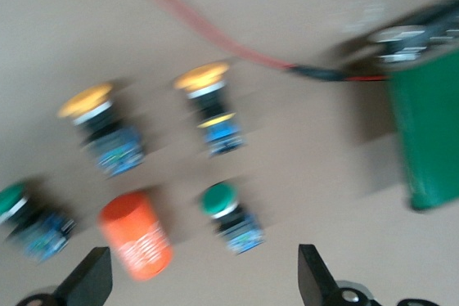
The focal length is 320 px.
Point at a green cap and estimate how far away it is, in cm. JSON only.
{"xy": [221, 195], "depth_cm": 33.1}
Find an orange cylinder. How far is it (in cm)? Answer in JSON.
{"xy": [130, 227], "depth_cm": 30.7}
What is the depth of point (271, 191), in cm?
35.9
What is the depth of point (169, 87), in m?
0.299
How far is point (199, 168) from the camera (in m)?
0.337
